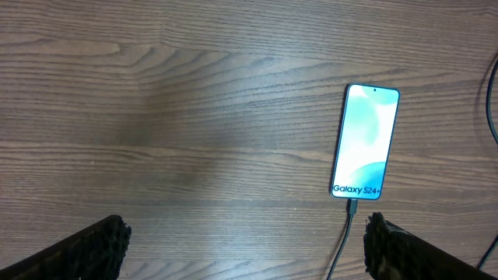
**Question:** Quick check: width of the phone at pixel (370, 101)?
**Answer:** Approx. 7.4 cm

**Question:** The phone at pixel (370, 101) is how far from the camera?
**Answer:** Approx. 33.6 cm

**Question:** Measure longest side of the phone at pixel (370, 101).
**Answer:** Approx. 15.4 cm

